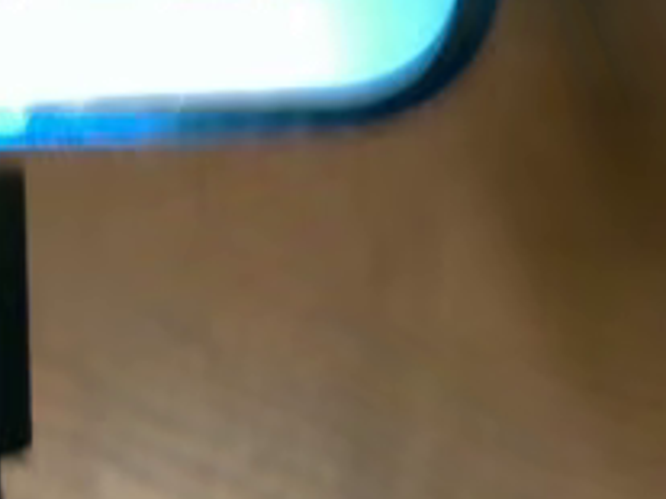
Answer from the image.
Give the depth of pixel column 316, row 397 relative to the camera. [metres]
About 0.256m

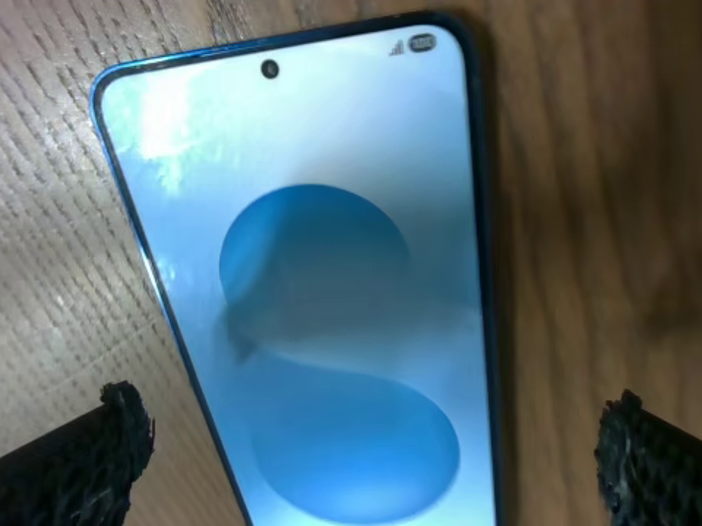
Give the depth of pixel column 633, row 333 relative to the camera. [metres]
About 0.121m

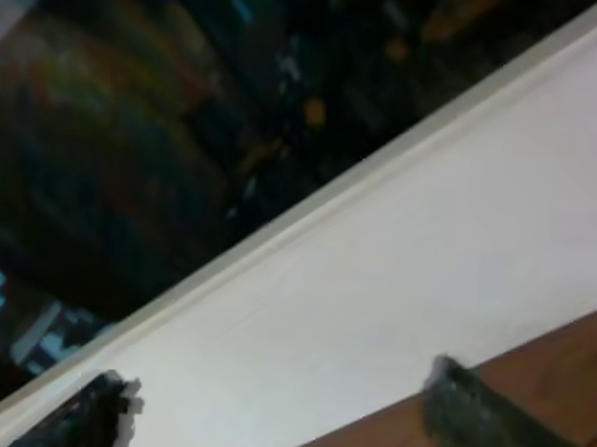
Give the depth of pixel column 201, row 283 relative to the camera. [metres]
About 0.724m

